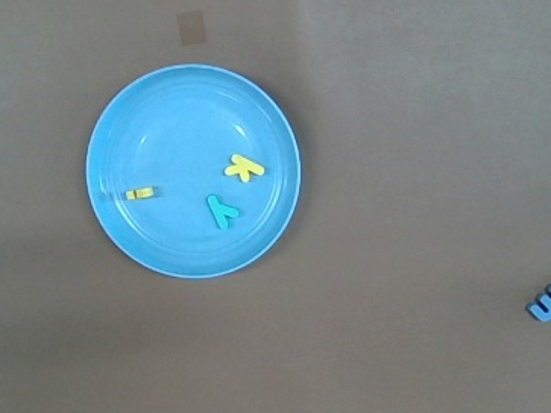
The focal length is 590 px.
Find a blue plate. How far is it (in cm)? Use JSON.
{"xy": [190, 219], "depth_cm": 56.6}
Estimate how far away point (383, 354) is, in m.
0.591
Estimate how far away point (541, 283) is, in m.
0.583
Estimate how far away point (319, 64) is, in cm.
55.3
